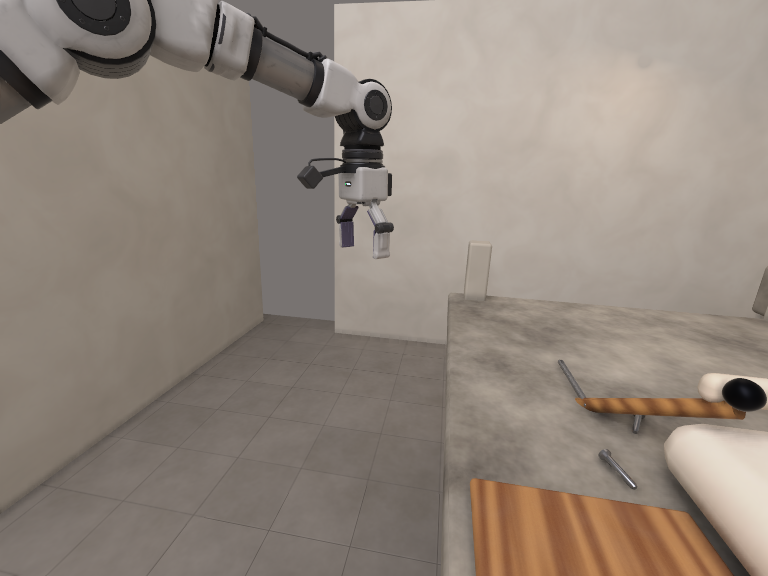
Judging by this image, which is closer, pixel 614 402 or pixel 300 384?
pixel 614 402

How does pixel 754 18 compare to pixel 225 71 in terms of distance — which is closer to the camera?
pixel 225 71

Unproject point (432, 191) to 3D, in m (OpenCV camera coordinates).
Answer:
(0.342, -0.680, 2.577)

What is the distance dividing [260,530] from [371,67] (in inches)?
102.84

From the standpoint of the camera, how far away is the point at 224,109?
2.427 meters

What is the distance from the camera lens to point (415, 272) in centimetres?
275.8

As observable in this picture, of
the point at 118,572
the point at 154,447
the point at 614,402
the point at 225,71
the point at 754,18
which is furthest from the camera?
the point at 754,18

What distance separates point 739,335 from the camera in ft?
4.158

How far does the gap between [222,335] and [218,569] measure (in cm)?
167.2

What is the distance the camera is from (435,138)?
2480mm

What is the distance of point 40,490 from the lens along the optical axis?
1.440m

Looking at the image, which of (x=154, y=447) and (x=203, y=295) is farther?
(x=203, y=295)

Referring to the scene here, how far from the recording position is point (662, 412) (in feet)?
2.174

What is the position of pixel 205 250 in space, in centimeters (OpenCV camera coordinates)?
(-115.0, -24.2, 235.6)

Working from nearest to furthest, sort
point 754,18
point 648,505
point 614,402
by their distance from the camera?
point 648,505 < point 614,402 < point 754,18

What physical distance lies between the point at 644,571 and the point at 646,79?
2.670 m

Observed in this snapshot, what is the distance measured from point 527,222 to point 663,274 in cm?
96.5

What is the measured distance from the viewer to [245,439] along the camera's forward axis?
176.0 centimetres

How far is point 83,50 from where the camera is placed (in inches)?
13.08

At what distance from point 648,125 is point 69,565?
134.50 inches

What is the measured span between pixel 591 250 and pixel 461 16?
1.722m

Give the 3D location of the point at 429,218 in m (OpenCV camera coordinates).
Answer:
(0.327, -0.500, 2.632)

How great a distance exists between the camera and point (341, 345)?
9.151ft
